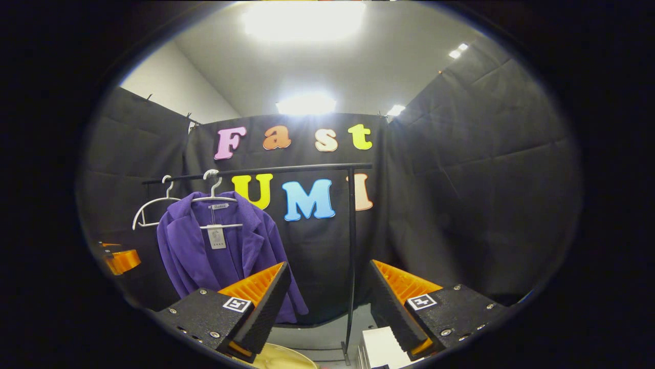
Would you say pixel [215, 111] or the purple jacket at [215, 250] is farther from the camera? -> Pixel [215, 111].
Give me the depth of pixel [231, 294]. -> 0.074m.
Work out how far the purple jacket at [215, 250] is from pixel [199, 119]. -> 2.146m.
What's the 3D distance pixel [224, 248] to pixel [231, 294]? -> 0.455m.
From the camera, how far is pixel [353, 77]? -> 2.120m.
Between pixel [215, 111] and pixel [239, 255], how far is it? -> 2.662m.
